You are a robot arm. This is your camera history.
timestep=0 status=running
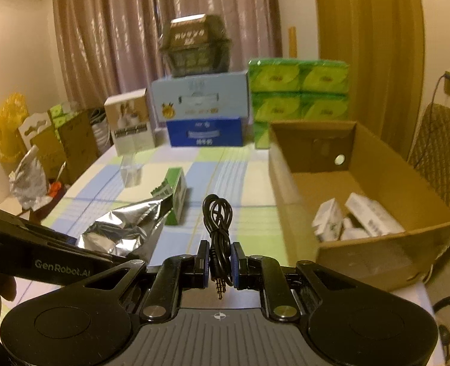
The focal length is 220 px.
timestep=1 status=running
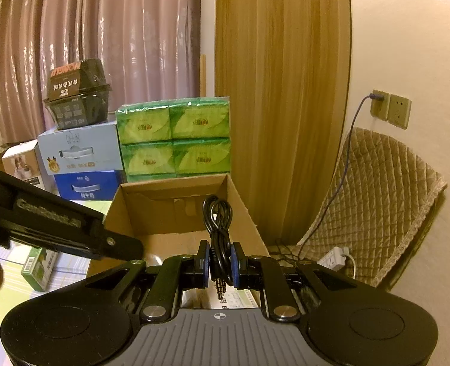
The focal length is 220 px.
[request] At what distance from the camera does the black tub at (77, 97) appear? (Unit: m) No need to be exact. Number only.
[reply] 0.43
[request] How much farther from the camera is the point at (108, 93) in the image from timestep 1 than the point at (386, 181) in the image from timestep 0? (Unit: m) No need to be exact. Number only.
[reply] 0.16
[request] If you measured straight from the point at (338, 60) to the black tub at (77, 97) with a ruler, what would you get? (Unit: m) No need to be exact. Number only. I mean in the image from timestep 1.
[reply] 0.83
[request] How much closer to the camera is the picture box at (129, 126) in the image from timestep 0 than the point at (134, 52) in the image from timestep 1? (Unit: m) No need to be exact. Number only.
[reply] 0.59
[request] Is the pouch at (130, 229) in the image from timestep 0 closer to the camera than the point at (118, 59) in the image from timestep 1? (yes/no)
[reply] Yes.
